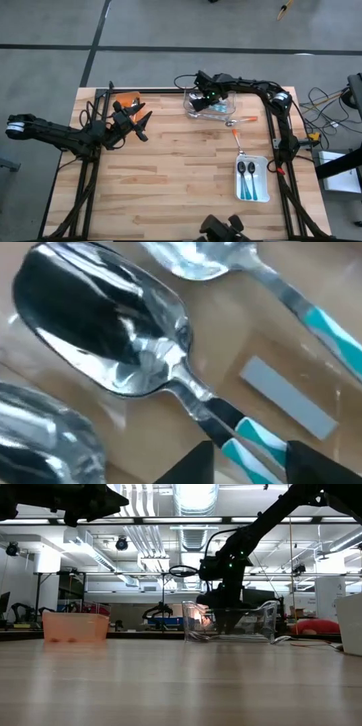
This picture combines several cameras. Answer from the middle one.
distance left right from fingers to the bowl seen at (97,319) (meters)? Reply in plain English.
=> With respect to the gripper tips, the lateral displacement of the bowl seen at (97,319) is 0.051m to the left.
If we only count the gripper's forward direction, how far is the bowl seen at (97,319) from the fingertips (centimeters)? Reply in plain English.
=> Depth-wise, along the approach, the bowl seen at (97,319) lies in front of the fingers by 1.0cm.
